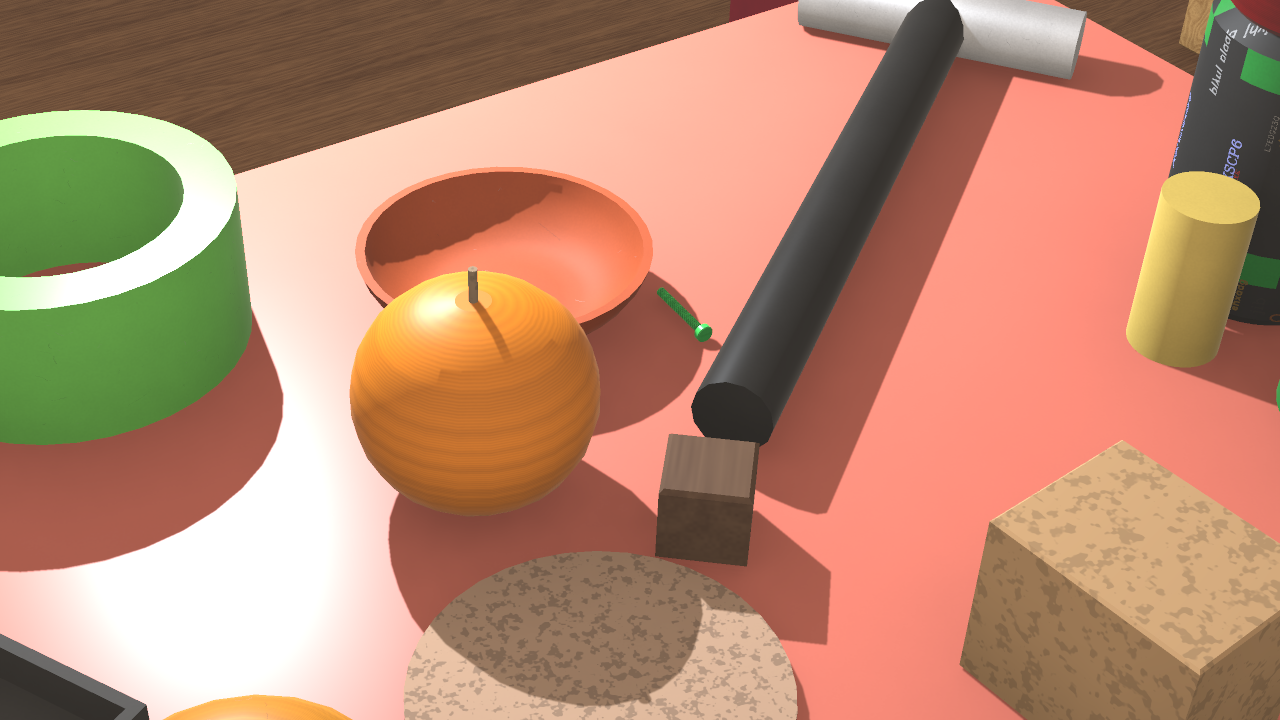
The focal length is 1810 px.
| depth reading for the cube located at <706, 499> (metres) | 0.475 |
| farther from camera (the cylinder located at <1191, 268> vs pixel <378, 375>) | cylinder located at <1191, 268> |
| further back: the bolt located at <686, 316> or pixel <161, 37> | pixel <161, 37> |
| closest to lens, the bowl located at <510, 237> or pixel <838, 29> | bowl located at <510, 237> |
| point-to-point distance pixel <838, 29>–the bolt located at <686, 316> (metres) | 0.204 |
